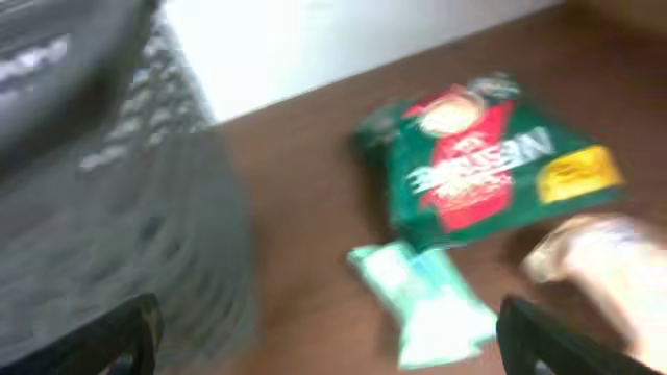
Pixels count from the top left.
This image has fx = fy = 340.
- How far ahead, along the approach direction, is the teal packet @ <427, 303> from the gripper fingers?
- Approx. 12.8 cm.
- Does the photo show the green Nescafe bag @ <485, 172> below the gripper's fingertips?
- No.
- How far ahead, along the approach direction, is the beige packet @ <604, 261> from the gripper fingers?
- Approx. 12.0 cm.
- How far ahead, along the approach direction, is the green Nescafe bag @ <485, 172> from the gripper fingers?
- Approx. 21.8 cm.
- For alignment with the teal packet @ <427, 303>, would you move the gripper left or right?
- Confirmed: right.
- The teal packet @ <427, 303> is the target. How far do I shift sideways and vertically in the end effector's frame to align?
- Shift 7.4 cm right and 12.0 cm down.
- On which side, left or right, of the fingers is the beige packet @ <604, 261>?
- Easy: right.
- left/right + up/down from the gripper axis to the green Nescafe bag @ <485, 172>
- You'd move 14.1 cm right and 4.7 cm down.
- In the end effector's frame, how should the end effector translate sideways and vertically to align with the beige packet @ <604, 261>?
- You'd move 19.0 cm right and 7.4 cm down.
